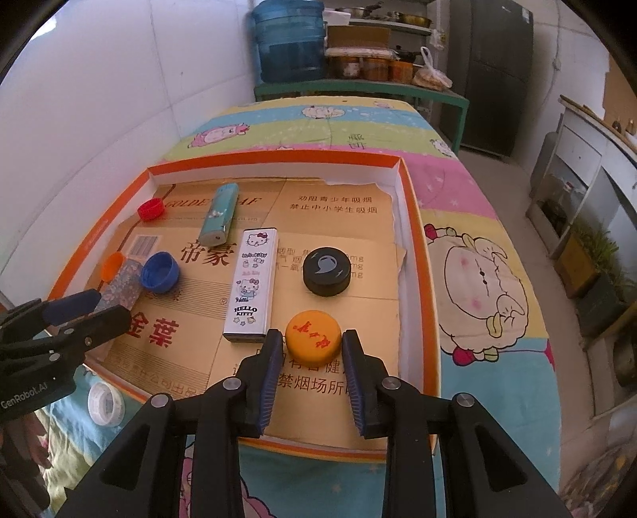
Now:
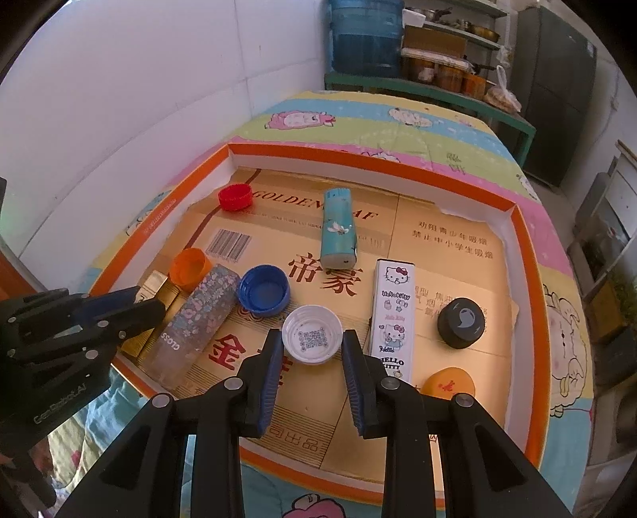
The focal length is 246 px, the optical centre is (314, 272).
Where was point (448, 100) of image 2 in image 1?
[374, 90]
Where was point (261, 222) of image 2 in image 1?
[168, 224]
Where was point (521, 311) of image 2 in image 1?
[408, 253]
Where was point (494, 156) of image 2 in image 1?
[407, 128]
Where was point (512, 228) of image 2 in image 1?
[400, 180]
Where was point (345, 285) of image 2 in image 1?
[221, 258]
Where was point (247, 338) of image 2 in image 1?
[149, 312]
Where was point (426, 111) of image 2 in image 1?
[343, 103]
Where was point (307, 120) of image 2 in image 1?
[225, 133]
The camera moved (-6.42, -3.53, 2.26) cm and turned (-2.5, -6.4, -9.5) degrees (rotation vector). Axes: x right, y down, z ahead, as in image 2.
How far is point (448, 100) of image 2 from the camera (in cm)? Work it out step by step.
Same point in image 1: (374, 90)
Lens distortion: too large to triangulate
Depth by eye ≈ 58.9 cm
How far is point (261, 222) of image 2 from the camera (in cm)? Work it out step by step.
Same point in image 1: (168, 224)
Lens distortion: too large to triangulate
Depth by eye ≈ 18.7 cm
